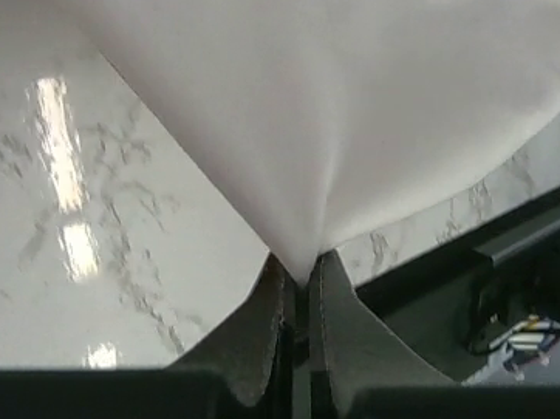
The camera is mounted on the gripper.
(1) How distant is the spot at x=92, y=133 from the spot at x=47, y=280?
(1) 67 mm
(2) 16 mm
(3) 26 mm
(4) 42 mm
Solution: (1)
(2) Find how much deeper the spot at x=47, y=280 is than the spot at x=242, y=333 in this image.
(1) 105 mm
(2) 288 mm
(3) 63 mm
(4) 173 mm
Solution: (4)
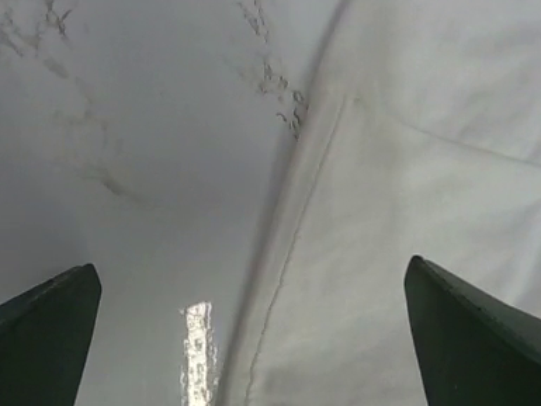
(3) How distant is the spot at x=512, y=194 from the spot at x=277, y=54?
(1) 221 mm
(2) 111 mm
(3) 28 mm
(4) 56 mm
Solution: (2)
